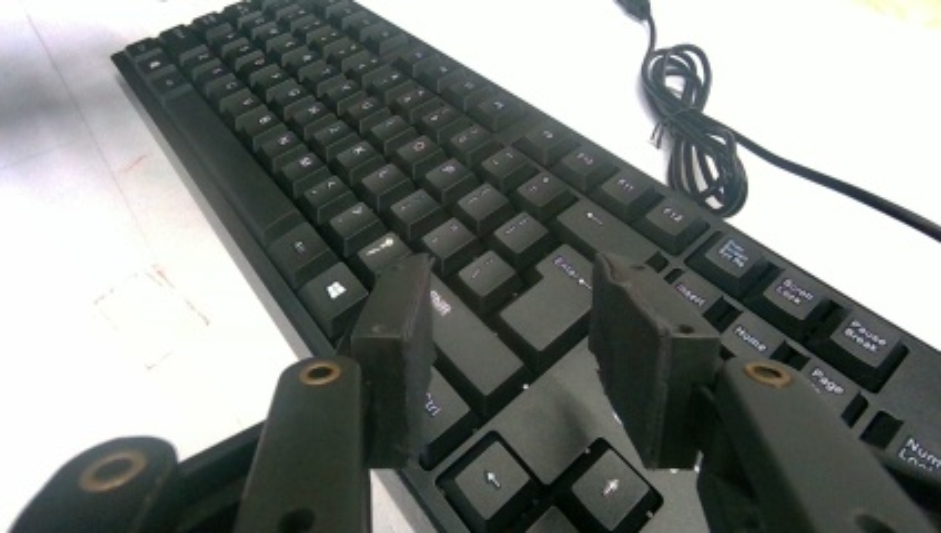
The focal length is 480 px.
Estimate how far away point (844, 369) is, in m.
0.13
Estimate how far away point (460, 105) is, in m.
0.21
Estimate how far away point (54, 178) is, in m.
0.22
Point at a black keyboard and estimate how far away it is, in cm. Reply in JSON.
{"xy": [367, 158], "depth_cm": 18.4}
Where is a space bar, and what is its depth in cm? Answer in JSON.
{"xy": [265, 209], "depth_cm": 17.4}
